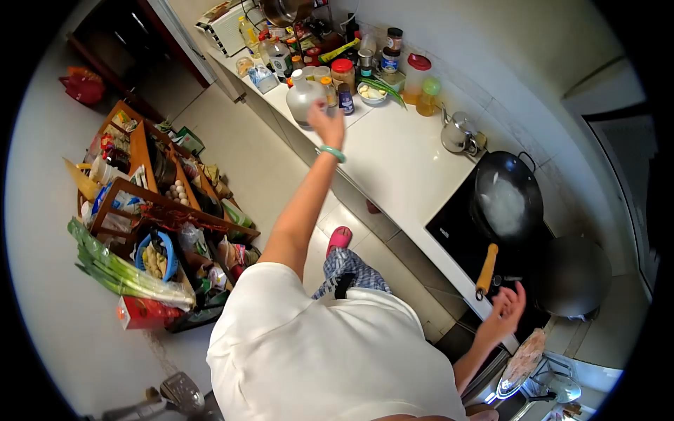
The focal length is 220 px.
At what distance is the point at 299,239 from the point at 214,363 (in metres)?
0.277

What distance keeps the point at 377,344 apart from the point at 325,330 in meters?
0.071

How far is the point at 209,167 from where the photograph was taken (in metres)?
1.419

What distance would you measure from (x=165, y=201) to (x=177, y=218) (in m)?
0.089

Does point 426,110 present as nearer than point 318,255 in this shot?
Yes

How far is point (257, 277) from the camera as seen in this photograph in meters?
0.233

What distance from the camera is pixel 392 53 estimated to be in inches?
27.20

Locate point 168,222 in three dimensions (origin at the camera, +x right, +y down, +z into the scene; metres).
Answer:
(-0.657, 0.056, 0.671)

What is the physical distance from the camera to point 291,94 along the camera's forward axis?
0.696 meters

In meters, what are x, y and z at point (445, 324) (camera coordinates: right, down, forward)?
(0.807, 0.845, 1.253)

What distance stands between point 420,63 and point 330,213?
1.138m

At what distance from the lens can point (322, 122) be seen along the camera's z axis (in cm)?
46.3

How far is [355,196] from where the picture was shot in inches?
57.78

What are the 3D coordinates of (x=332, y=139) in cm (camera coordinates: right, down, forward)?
(-0.4, -15.2, 46.4)

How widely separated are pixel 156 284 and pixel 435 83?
124.6 cm

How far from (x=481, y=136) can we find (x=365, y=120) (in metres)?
0.487

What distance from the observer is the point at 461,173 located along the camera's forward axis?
0.724 metres

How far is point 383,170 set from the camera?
759 millimetres

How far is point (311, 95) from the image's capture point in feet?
2.272
